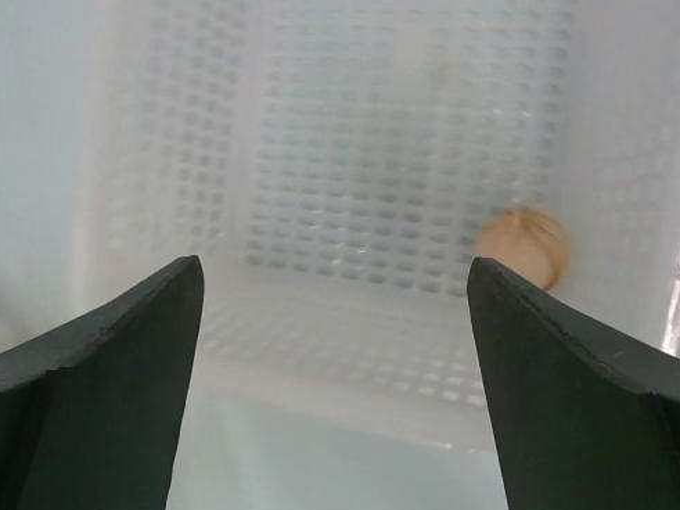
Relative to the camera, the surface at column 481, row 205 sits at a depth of 30.8 cm.
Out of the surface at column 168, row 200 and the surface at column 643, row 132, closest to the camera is the surface at column 643, row 132.
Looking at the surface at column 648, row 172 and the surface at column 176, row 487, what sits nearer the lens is the surface at column 648, row 172.
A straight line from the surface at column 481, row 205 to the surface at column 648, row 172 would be 8.4 cm long.
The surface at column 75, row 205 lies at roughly 38.7 cm from the camera.
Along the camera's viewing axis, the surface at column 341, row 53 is 34.1 cm out.
